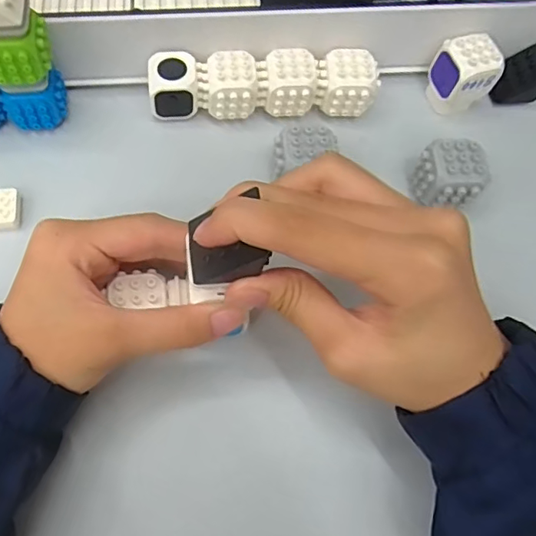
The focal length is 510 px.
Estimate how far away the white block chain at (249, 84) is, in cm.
33.0
